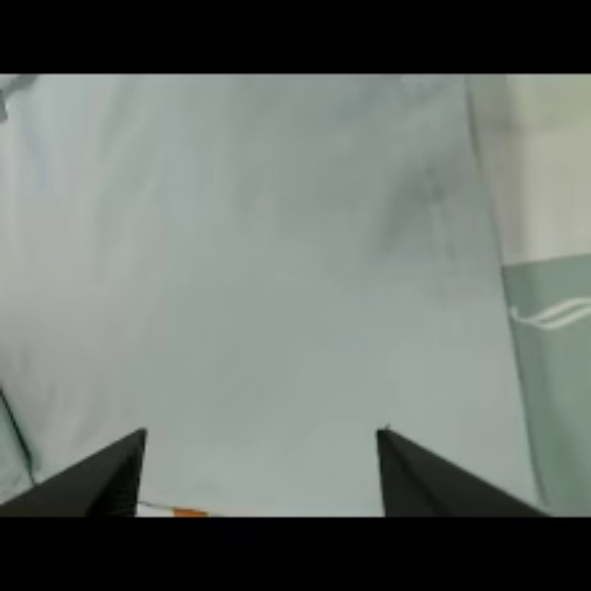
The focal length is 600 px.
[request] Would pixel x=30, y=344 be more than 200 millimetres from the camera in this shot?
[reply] Yes.
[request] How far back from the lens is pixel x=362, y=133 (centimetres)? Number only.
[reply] 23.5
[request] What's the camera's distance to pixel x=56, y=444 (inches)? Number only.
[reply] 19.4
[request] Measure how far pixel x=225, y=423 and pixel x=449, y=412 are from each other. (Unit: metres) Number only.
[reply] 0.138
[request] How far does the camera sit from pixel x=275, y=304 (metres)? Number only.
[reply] 0.290
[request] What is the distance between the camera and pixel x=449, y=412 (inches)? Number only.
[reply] 9.7
